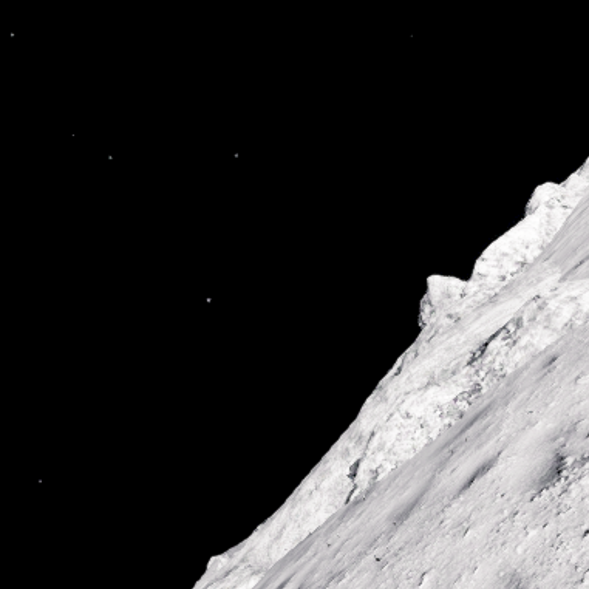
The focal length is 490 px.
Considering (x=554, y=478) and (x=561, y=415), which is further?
(x=561, y=415)

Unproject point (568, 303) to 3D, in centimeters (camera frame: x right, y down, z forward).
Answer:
(420, 18, 742)

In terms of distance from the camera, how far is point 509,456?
471 cm

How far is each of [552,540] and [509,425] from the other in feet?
7.88

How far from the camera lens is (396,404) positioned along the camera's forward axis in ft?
30.7

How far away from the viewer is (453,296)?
21.5 m

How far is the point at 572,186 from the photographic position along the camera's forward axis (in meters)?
32.1

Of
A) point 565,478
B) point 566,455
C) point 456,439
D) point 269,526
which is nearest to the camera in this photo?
point 565,478

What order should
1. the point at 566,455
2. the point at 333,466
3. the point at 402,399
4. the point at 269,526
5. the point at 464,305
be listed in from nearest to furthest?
1. the point at 566,455
2. the point at 402,399
3. the point at 333,466
4. the point at 269,526
5. the point at 464,305

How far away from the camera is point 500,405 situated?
6.45 meters

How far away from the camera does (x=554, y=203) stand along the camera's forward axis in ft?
72.1

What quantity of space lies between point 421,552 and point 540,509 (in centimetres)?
129

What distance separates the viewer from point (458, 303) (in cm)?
1742

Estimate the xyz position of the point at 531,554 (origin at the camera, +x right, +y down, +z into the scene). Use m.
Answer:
(1.69, 1.86, 3.21)

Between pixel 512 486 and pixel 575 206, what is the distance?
21259mm

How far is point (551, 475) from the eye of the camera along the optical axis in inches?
154

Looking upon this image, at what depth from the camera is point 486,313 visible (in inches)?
491

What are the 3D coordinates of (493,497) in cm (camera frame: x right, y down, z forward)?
(185, 188, 424)

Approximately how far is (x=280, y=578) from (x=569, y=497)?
18.6ft

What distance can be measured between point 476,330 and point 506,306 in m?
1.15

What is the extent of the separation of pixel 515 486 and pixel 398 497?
263 cm

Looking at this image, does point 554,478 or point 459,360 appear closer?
point 554,478
